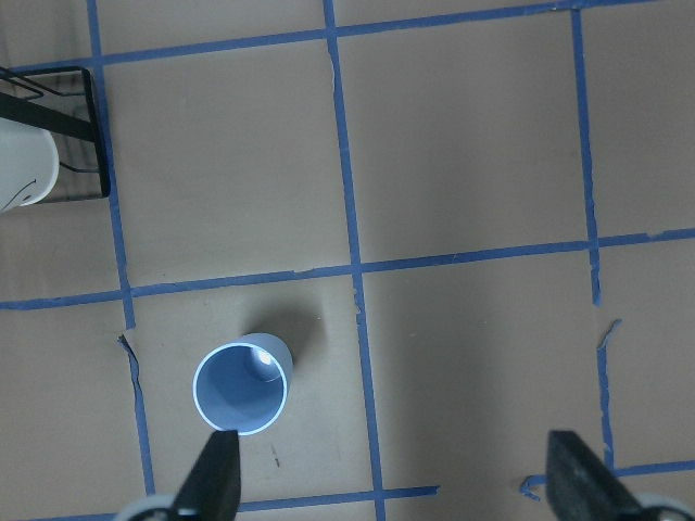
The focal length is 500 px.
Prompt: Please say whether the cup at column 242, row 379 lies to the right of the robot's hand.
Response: No

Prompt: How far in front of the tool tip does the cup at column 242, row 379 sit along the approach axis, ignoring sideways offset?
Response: Approx. 0.342 m

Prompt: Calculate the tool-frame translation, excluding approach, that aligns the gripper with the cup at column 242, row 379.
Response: 0.122 m to the left / 0.098 m down

